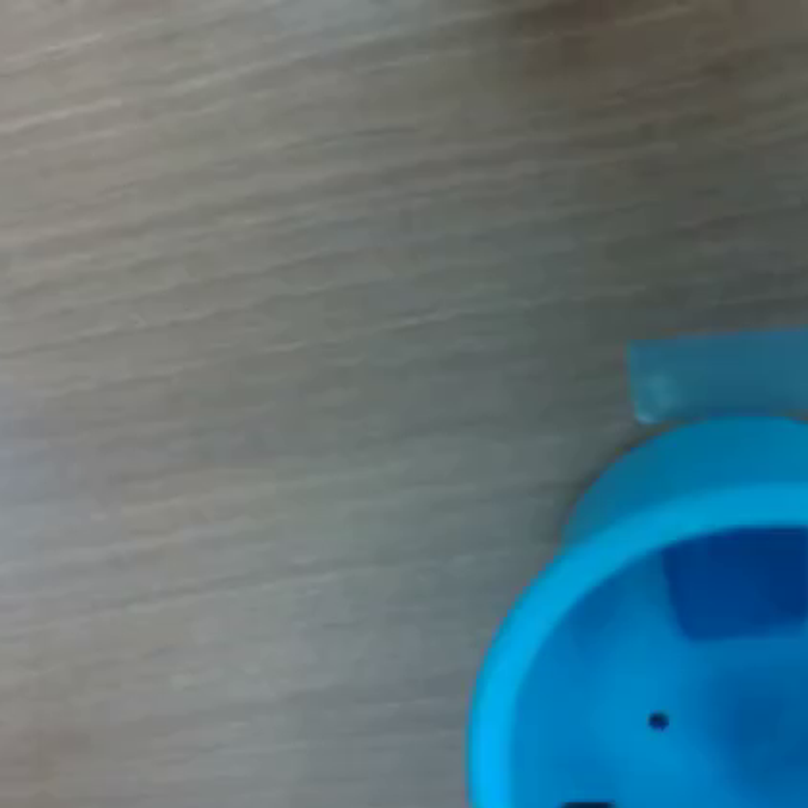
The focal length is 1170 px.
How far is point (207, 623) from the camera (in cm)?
27.2
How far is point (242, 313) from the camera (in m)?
0.249
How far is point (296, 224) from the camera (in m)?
0.243
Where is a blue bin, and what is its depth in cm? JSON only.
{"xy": [774, 656], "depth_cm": 25.9}
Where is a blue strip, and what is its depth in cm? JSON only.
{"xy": [787, 371], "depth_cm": 24.3}
